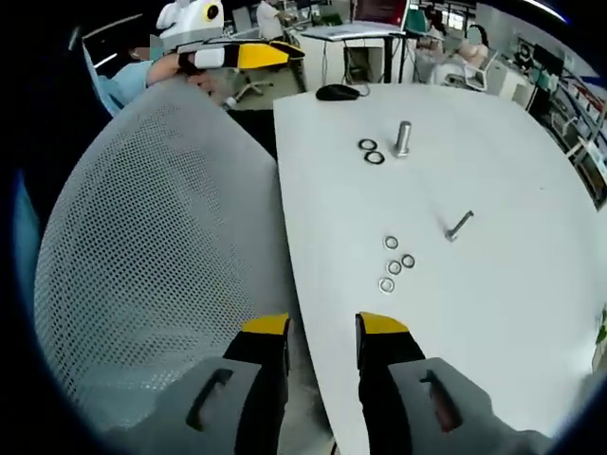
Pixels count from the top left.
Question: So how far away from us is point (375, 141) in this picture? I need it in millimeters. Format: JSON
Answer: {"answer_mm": 332}

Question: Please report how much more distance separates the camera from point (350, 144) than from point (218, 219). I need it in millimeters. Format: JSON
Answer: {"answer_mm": 148}

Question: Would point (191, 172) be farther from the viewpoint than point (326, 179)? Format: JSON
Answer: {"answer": false}

